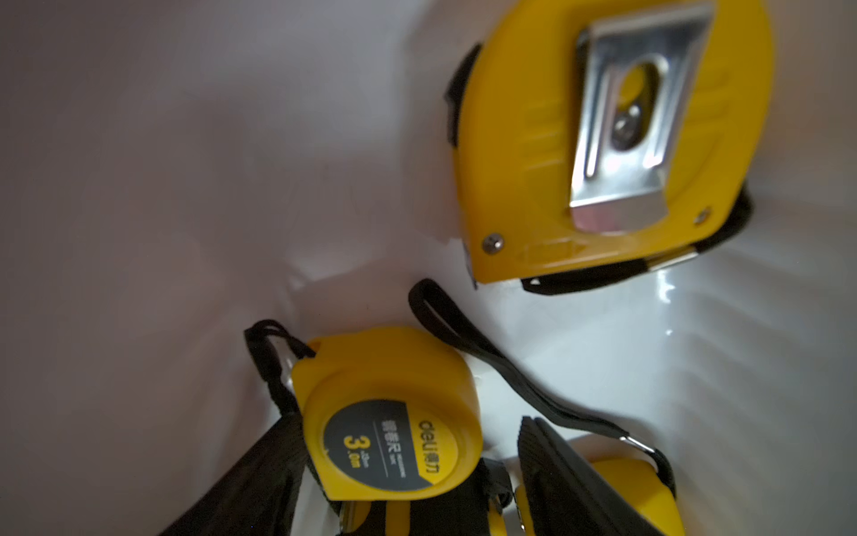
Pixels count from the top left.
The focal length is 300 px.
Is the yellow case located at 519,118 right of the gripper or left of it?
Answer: right
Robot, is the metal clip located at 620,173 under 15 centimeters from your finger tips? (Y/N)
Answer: Y
